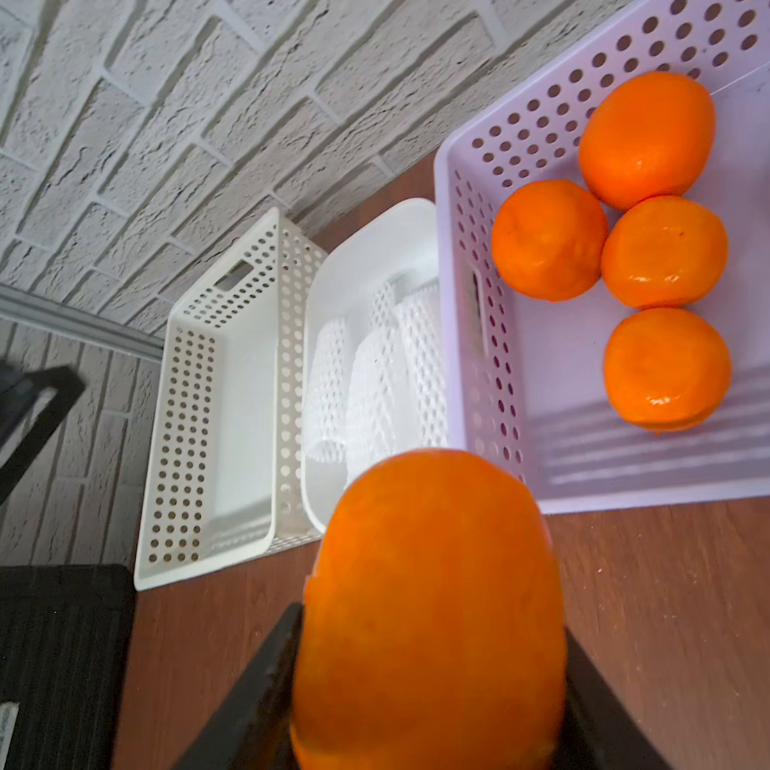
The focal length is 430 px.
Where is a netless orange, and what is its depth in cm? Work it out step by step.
Location: (430, 566)
Edge pixels: (304, 609), (563, 609)
Size in pixels = 563 − 304 = 259 px
Physical size ≈ 4.2 cm
Depth = focal length × physical size ÷ size in pixels = 430 × 4.2 ÷ 259 = 7.0 cm
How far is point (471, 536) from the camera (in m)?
0.07
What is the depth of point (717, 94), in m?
0.28
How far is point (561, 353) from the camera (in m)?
0.30
